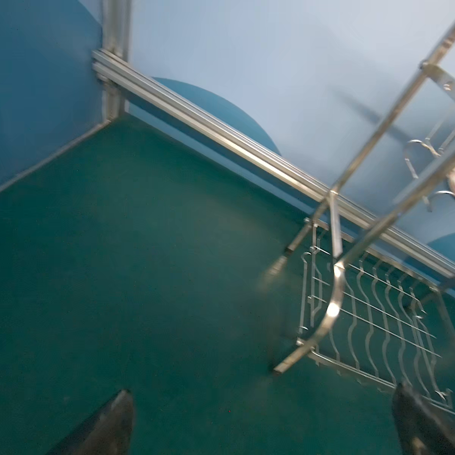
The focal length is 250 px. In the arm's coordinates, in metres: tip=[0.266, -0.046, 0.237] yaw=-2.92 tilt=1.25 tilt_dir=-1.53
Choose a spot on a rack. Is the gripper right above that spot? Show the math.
Rack: pixel (335, 292)
Spot straight below the gripper: (152, 453)
Offset right in the image ≈ 0.121 m
Offset up in the image ≈ 0.115 m
Image right, in the arm's axes = (cos(yaw), sin(yaw)) = (cos(-2.92), sin(-2.92)) = (-0.976, -0.220)
Image up, in the arm's axes = (-sin(yaw), cos(yaw)) = (0.220, -0.976)
Move = offset right × image right + offset up × image up = 0.121 × (-0.976, -0.220) + 0.115 × (0.220, -0.976) = (-0.093, -0.139) m
Target = tip + move = (0.266, -0.046) + (-0.093, -0.139) = (0.173, -0.185) m
Distance to move = √((-0.093)² + (-0.139)²) = 0.167 m
Lined up (within 0.02 m)? 0.167 ≥ 0.02, so no
